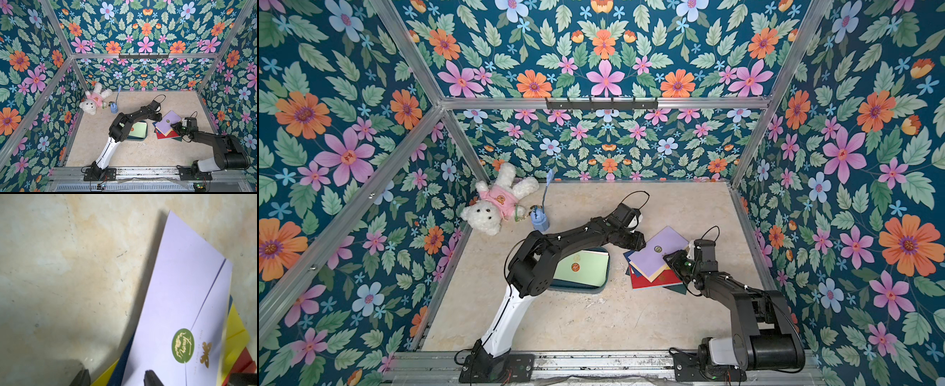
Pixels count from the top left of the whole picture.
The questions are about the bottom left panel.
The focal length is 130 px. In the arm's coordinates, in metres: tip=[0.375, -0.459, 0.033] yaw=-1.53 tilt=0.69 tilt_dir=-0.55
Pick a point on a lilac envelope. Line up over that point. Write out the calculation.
Lilac envelope: at (175, 299)
Going straight down, the gripper lands at: (112, 370)
Error right in the image ≈ 0.066 m
Error up in the image ≈ 0.056 m
Image right, in the arm's axes = (cos(yaw), sin(yaw)) = (cos(-1.53), sin(-1.53)) = (0.041, -0.999)
Image up, in the arm's axes = (-sin(yaw), cos(yaw)) = (0.999, 0.041)
Move = error right × image right + error up × image up = 0.066 × (0.041, -0.999) + 0.056 × (0.999, 0.041) = (0.059, -0.064) m
Target = tip + move = (0.375, -0.459) + (0.059, -0.064) = (0.434, -0.523) m
Length of the move = √(0.059² + (-0.064)²) = 0.087 m
Lined up before the move (within 0.02 m)? 0.087 ≥ 0.02, so no
